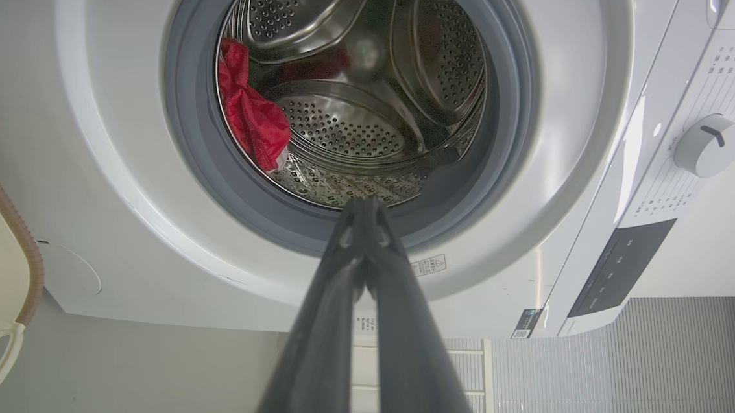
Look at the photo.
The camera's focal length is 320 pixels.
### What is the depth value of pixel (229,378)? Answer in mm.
1089

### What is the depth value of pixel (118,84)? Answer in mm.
292

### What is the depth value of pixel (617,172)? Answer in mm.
303

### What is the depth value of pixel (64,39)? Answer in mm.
254

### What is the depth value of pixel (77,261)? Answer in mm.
410

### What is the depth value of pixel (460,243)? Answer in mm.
381

